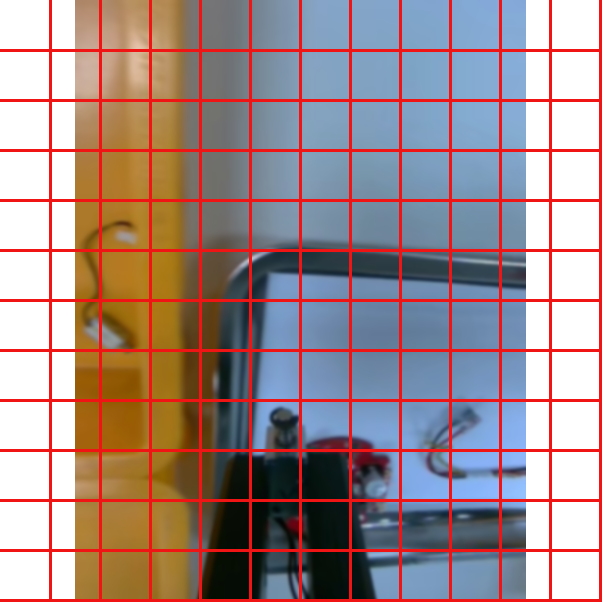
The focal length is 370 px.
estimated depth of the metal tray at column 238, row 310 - 7.8 inches
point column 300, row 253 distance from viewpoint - 7.3 inches
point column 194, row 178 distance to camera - 7.7 inches
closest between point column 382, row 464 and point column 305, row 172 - Point column 305, row 172
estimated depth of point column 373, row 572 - 13.7 inches
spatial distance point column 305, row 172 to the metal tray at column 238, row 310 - 3.3 inches
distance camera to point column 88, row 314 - 8.4 inches
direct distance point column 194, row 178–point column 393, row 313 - 5.7 inches
